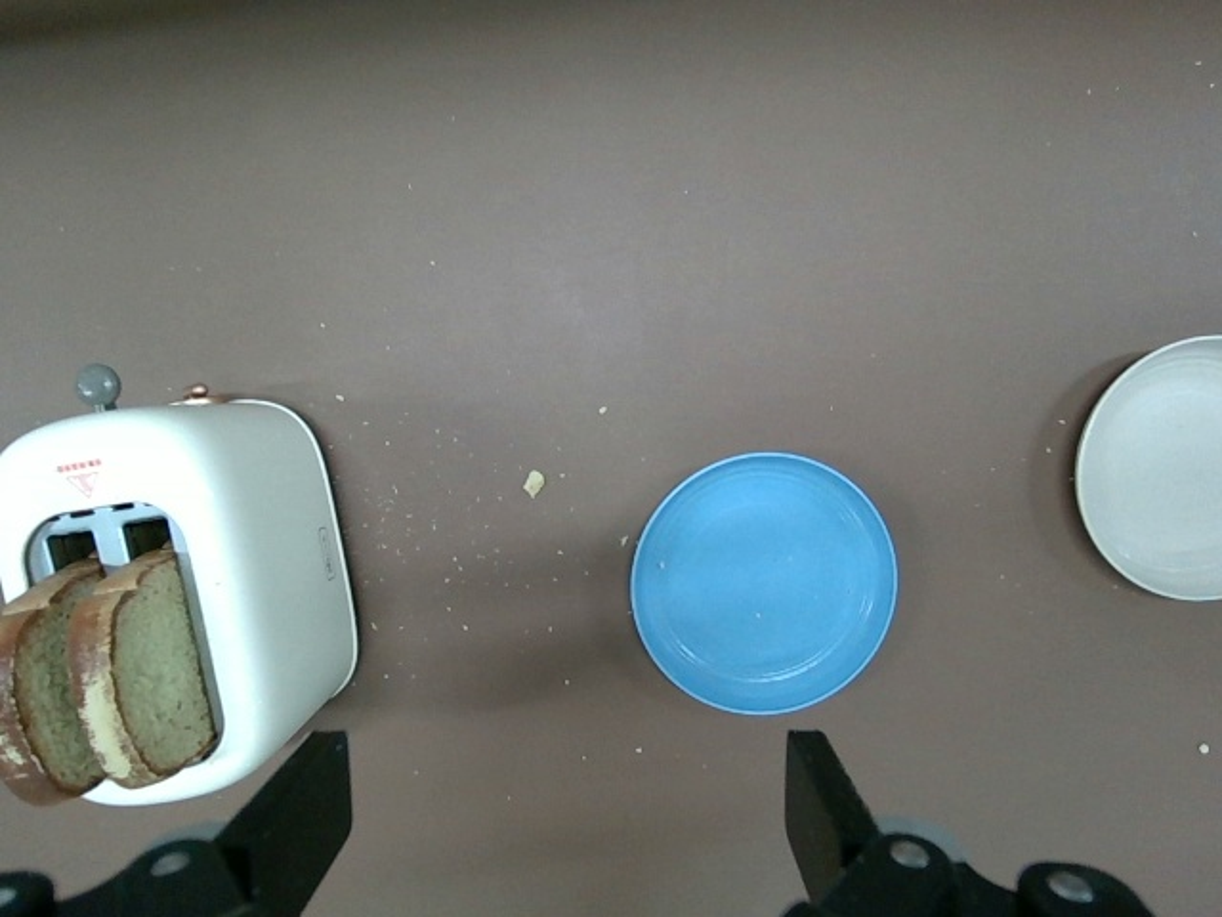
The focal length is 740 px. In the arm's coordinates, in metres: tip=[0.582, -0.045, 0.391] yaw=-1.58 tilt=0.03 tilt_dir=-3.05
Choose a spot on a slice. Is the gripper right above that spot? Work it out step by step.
Slice: pixel (134, 650)
Where the gripper would land: (602, 487)
Error right in the picture ≈ -0.224 m
Error up in the picture ≈ -0.043 m
Picture right, in the arm's axes = (cos(yaw), sin(yaw)) = (cos(-1.58), sin(-1.58)) = (-0.009, -1.000)
Picture up, in the arm's axes = (-sin(yaw), cos(yaw)) = (1.000, -0.009)
Move = error right × picture right + error up × picture up = -0.224 × (-0.009, -1.000) + (-0.043) × (1.000, -0.009) = (-0.041, 0.224) m
New position = tip + move = (0.582, -0.045) + (-0.041, 0.224) = (0.541, 0.179) m
Length of the move = √((-0.041)² + 0.224²) = 0.228 m
Lined up (within 0.02 m)? 0.228 ≥ 0.02, so no
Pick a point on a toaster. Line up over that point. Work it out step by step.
Toaster: pixel (214, 476)
Where the gripper would land: (602, 487)
Error right in the picture ≈ -0.210 m
Error up in the picture ≈ 0.033 m
Picture right, in the arm's axes = (cos(yaw), sin(yaw)) = (cos(-1.58), sin(-1.58)) = (-0.009, -1.000)
Picture up, in the arm's axes = (-sin(yaw), cos(yaw)) = (1.000, -0.009)
Move = error right × picture right + error up × picture up = -0.210 × (-0.009, -1.000) + 0.033 × (1.000, -0.009) = (0.035, 0.210) m
New position = tip + move = (0.582, -0.045) + (0.035, 0.210) = (0.617, 0.165) m
Length of the move = √(0.035² + 0.210²) = 0.213 m
Lined up before moving (within 0.02 m)? 0.213 ≥ 0.02, so no
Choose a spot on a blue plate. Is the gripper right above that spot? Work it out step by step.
Blue plate: pixel (766, 574)
Where the gripper would land: (602, 487)
Error right in the picture ≈ 0.124 m
Error up in the picture ≈ -0.069 m
Picture right, in the arm's axes = (cos(yaw), sin(yaw)) = (cos(-1.58), sin(-1.58)) = (-0.009, -1.000)
Picture up, in the arm's axes = (-sin(yaw), cos(yaw)) = (1.000, -0.009)
Move = error right × picture right + error up × picture up = 0.124 × (-0.009, -1.000) + (-0.069) × (1.000, -0.009) = (-0.070, -0.123) m
New position = tip + move = (0.582, -0.045) + (-0.070, -0.123) = (0.512, -0.168) m
Length of the move = √((-0.070)² + (-0.123)²) = 0.142 m
Lined up (within 0.02 m)? 0.142 ≥ 0.02, so no
